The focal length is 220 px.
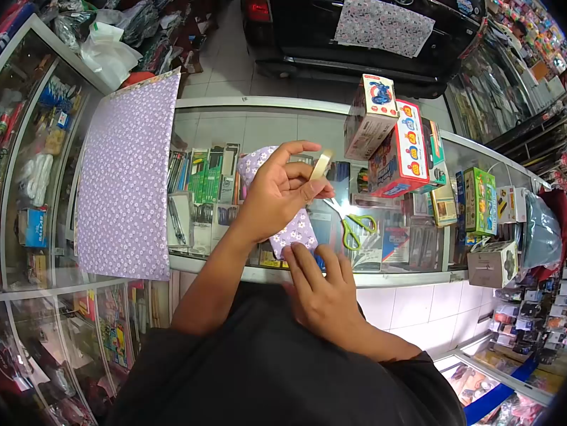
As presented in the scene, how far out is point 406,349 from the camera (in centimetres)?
29.2

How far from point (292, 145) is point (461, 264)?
0.724 metres

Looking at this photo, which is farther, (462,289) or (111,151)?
(462,289)

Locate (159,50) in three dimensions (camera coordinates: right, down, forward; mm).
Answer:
(-706, -932, 831)

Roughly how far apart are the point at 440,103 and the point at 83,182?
2605mm

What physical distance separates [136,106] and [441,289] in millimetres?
2112

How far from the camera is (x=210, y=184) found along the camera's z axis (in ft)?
1.983

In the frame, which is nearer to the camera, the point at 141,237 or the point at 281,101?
the point at 141,237

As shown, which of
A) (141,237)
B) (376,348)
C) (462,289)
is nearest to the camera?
(376,348)

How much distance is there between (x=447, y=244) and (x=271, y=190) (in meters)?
0.419

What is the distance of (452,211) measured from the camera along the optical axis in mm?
384

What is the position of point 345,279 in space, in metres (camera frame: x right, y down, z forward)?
(0.081, 0.087, 0.267)

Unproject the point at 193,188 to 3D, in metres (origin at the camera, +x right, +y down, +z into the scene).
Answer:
(-0.264, -0.072, 0.597)

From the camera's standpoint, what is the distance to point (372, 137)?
1.003 ft

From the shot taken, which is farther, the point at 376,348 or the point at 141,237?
the point at 141,237

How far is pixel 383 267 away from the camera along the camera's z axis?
1.856 ft

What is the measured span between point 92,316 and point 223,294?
77.0 centimetres

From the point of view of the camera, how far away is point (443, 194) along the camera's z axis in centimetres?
38.8

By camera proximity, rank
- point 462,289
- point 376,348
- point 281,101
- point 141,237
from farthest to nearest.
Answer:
point 462,289, point 281,101, point 141,237, point 376,348

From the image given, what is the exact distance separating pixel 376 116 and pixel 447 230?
0.331 meters

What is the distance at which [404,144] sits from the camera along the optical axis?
27.6cm

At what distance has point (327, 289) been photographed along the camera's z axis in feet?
0.842

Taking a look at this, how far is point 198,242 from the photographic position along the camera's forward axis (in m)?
0.563
